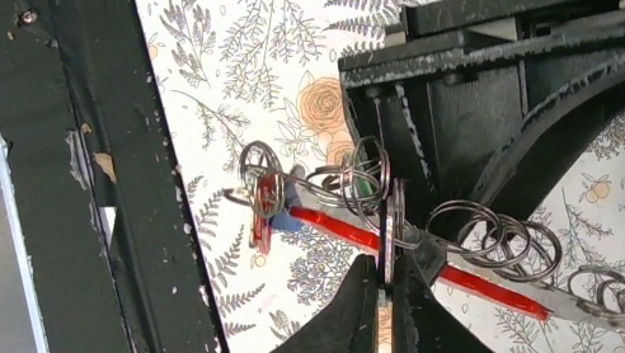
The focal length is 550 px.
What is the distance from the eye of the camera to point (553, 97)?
0.14 meters

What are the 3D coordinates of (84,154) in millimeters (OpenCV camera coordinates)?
(-161, -16, 421)

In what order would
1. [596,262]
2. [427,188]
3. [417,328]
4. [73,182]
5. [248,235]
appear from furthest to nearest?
[73,182], [248,235], [596,262], [427,188], [417,328]

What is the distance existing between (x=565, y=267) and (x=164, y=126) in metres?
0.29

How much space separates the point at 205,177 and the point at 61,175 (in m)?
0.11

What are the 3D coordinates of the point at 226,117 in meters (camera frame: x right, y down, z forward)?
(-0.059, -0.042, 0.404)

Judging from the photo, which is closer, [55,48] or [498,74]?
[498,74]

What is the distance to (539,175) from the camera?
0.23 metres

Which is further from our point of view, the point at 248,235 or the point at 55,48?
the point at 55,48

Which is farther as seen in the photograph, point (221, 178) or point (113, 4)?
point (113, 4)

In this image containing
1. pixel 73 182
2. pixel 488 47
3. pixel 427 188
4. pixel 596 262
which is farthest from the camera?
pixel 73 182

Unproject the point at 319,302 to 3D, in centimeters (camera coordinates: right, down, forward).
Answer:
(0.6, 8.5, 37.0)

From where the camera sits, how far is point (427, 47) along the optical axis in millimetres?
165

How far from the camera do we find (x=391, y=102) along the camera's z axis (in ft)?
0.62

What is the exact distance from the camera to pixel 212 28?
1.364ft

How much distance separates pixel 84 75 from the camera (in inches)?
17.07

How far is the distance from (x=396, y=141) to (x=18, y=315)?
345mm

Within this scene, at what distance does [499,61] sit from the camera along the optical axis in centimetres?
15.5

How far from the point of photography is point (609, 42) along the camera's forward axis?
134mm

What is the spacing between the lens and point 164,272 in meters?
0.40

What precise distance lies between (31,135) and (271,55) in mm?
187

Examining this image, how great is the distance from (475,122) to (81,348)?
1.115 ft

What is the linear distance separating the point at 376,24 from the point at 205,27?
0.13m
